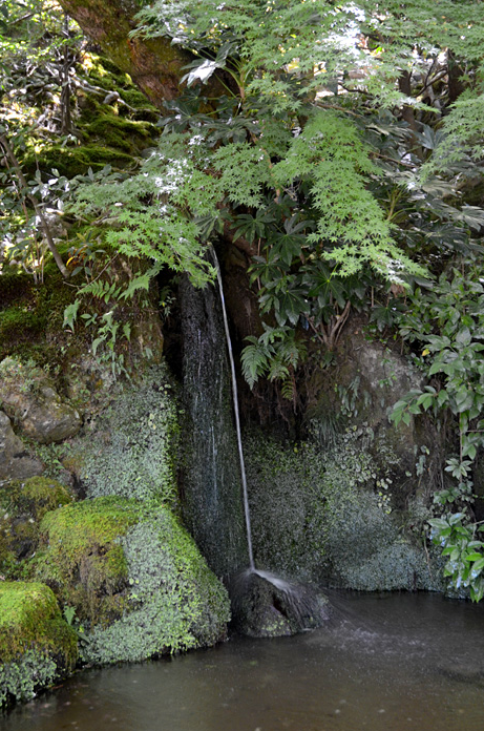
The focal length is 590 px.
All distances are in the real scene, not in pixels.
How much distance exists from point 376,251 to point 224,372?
191cm

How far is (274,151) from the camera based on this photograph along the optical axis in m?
4.37

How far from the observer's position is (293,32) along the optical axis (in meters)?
3.91

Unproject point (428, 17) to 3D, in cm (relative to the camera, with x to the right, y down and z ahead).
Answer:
(118, -220, 373)

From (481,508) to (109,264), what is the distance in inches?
151

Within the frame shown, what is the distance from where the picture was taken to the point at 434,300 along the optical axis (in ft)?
16.3

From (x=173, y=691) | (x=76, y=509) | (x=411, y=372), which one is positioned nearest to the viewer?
(x=173, y=691)

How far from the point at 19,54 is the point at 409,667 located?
7.45 metres

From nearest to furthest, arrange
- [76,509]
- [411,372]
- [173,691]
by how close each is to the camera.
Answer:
1. [173,691]
2. [76,509]
3. [411,372]

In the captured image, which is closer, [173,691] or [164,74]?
[173,691]

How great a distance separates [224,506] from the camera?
16.3 ft

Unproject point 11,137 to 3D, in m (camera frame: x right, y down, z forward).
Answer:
(-2.18, -2.15, 5.60)

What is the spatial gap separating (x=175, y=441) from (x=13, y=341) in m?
1.62

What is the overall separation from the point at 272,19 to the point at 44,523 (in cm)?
372

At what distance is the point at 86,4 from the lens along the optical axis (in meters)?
4.65

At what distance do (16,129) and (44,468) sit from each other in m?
4.16

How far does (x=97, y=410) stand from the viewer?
15.6 ft

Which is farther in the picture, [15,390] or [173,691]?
[15,390]

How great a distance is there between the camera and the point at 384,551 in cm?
517

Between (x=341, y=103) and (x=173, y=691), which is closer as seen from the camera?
(x=173, y=691)

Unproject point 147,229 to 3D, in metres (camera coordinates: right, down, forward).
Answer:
(-0.68, -0.97, 4.22)

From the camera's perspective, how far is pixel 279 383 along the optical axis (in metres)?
5.59

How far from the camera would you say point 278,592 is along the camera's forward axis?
14.3ft
